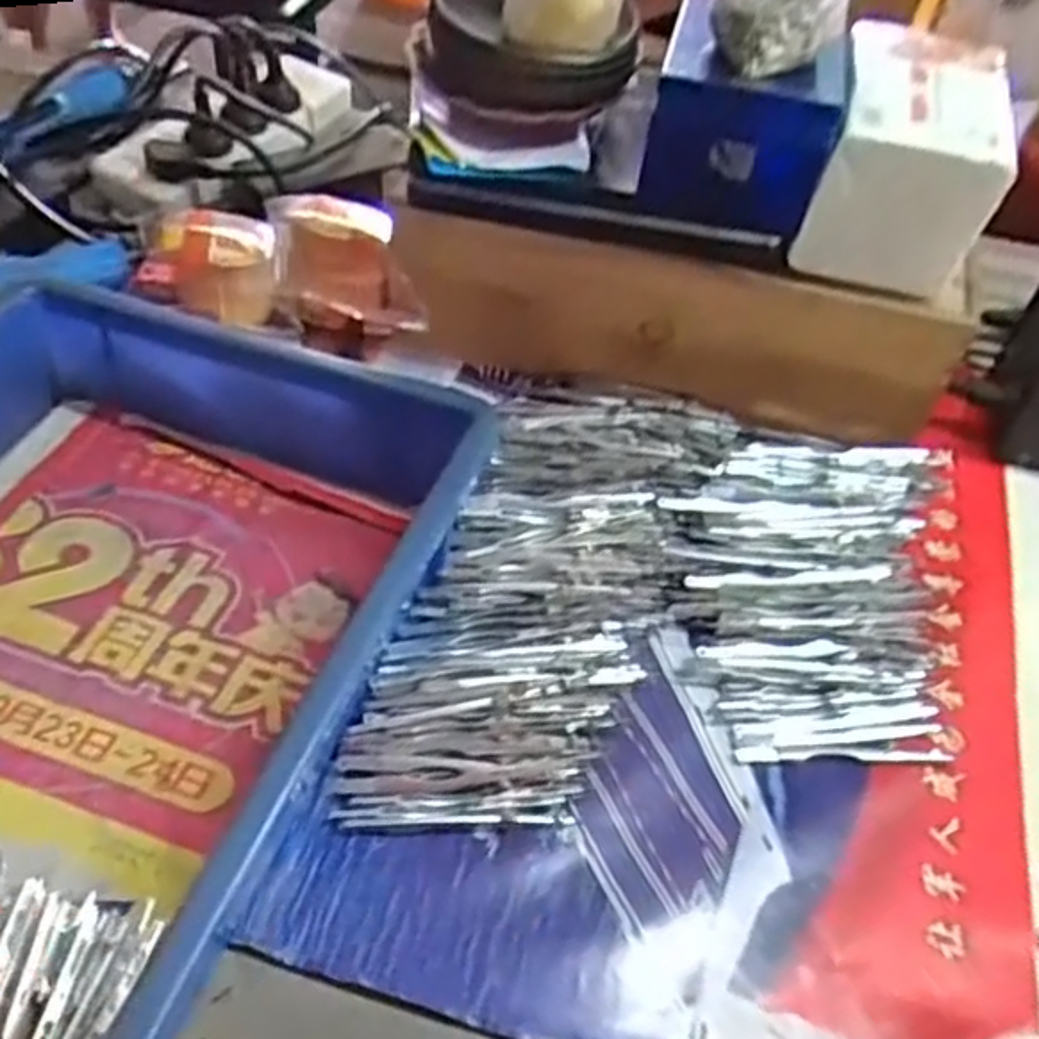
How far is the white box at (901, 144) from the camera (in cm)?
56.6
